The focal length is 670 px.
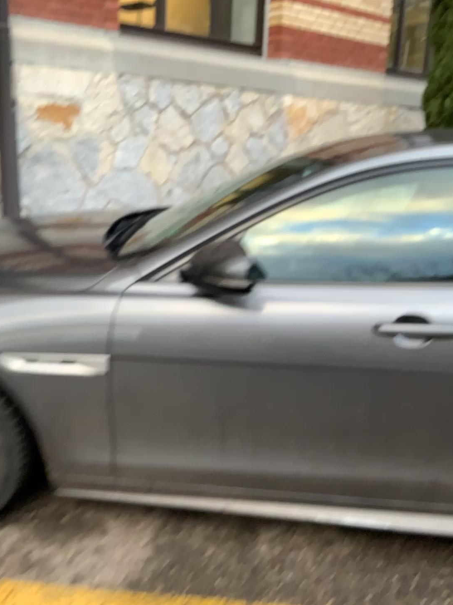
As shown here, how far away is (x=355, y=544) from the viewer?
7.56 ft

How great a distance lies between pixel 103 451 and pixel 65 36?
370cm

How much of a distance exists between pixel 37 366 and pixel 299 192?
3.21 ft

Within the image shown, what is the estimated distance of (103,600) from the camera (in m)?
2.00

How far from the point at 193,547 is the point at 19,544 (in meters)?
0.59

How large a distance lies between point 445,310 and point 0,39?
3743 mm

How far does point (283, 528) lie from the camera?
238 centimetres

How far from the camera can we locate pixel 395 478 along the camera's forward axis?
2.06m

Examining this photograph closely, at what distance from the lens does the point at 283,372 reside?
1982 mm

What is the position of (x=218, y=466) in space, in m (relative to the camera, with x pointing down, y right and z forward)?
(0.52, -0.03, 2.12)

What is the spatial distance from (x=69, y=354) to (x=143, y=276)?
1.09 feet

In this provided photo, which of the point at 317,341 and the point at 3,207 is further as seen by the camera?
the point at 3,207

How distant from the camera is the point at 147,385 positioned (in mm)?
2057

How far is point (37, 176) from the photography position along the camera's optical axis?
4930 mm

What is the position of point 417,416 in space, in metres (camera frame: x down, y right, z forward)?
(0.34, 0.57, 1.97)

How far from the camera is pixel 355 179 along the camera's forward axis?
2.08 metres

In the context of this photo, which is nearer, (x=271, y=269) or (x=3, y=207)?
(x=271, y=269)

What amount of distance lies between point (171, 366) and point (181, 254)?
0.34 meters

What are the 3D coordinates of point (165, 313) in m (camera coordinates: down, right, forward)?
(0.03, -0.19, 2.04)

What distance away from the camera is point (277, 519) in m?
2.35
